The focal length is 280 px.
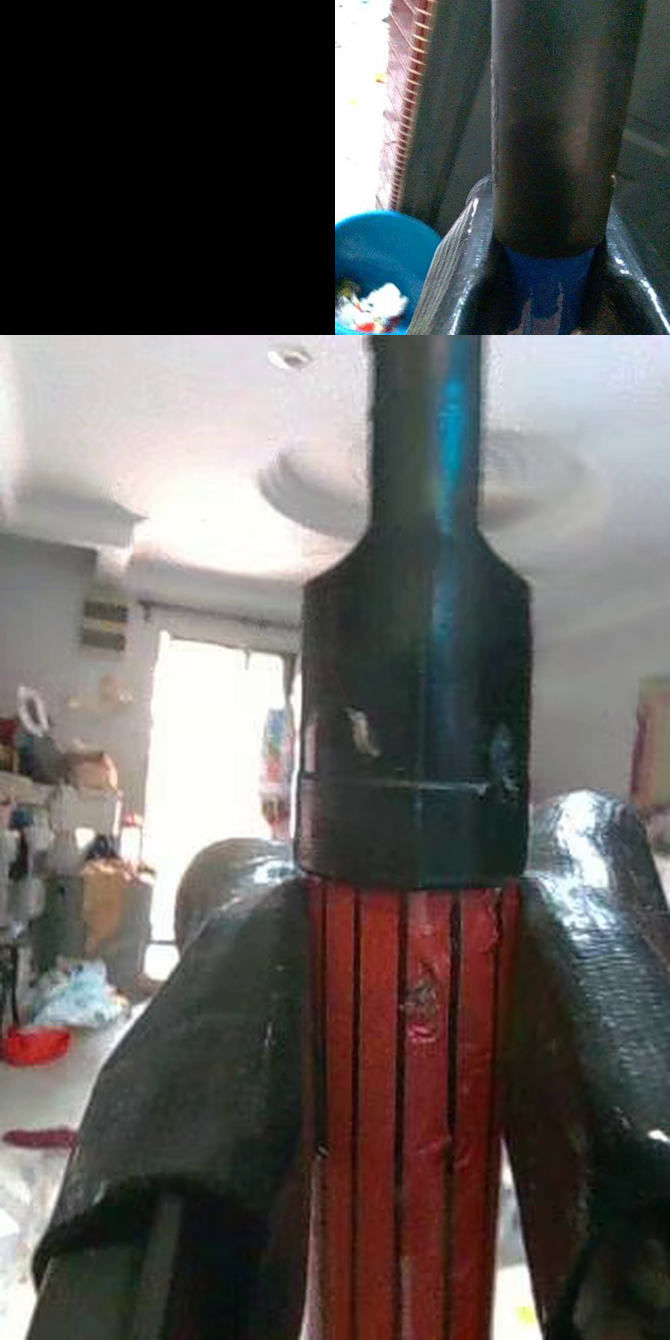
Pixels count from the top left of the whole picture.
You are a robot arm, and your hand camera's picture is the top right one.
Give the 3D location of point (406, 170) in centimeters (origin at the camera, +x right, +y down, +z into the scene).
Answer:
(-21.6, 0.6, 64.7)

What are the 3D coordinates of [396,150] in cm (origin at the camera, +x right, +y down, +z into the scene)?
(-22.5, -3.7, 61.0)

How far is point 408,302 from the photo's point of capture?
0.76 m

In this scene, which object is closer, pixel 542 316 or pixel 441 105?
pixel 542 316

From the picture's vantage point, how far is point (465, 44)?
46.6 centimetres

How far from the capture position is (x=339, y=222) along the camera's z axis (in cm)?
64.0

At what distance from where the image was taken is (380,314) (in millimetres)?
705

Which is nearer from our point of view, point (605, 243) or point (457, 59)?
point (605, 243)

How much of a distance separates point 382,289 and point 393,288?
0.03m

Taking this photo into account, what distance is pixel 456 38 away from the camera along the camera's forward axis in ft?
1.50

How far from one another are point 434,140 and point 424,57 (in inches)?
7.22

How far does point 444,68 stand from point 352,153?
72.2 cm

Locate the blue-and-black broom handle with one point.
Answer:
(557, 125)

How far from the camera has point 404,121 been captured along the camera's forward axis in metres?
0.56

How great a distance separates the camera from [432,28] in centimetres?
43.8

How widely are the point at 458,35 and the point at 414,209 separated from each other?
1.562 feet

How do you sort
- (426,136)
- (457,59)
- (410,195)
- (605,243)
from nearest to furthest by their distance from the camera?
(605,243) → (457,59) → (426,136) → (410,195)

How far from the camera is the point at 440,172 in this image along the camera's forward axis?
0.67 metres
